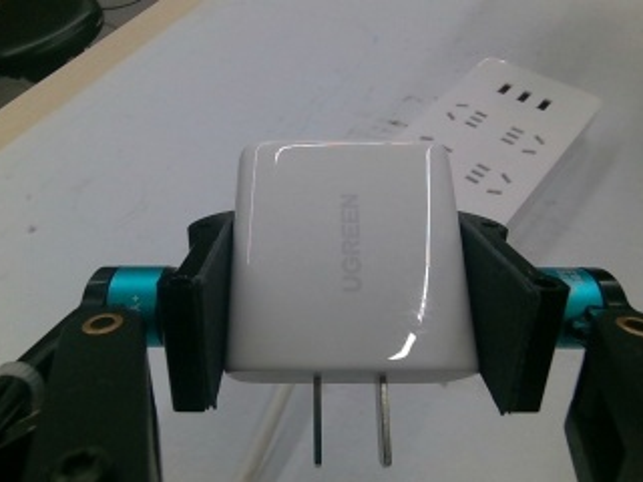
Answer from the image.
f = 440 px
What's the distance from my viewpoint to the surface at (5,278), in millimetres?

262 mm

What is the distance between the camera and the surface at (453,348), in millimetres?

79 mm

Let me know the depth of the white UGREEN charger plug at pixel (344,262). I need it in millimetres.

81 mm

